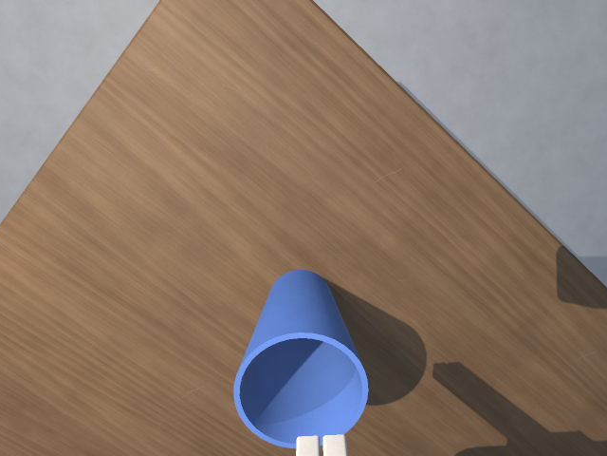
- quick q: the cup at (300, 368) under 7 inches from the cam? Yes or no?
- no
- quick q: the spot at (149, 201) under 28 inches from the cam? Yes or no?
- yes
- quick q: the spot at (370, 399) under 9.1 inches from the cam? Yes or no?
- no
